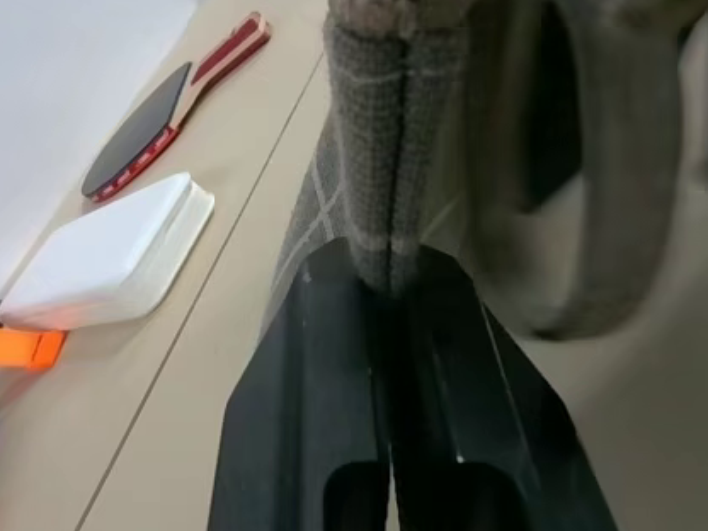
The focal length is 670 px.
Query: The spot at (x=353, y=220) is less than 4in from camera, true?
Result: Yes.
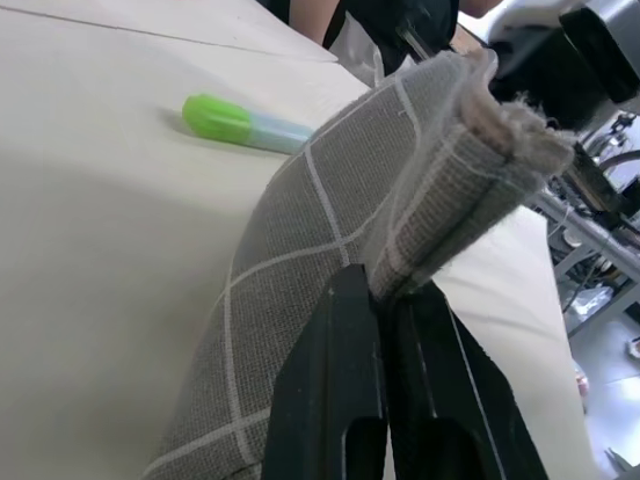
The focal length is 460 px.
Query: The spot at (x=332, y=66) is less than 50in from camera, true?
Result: Yes.
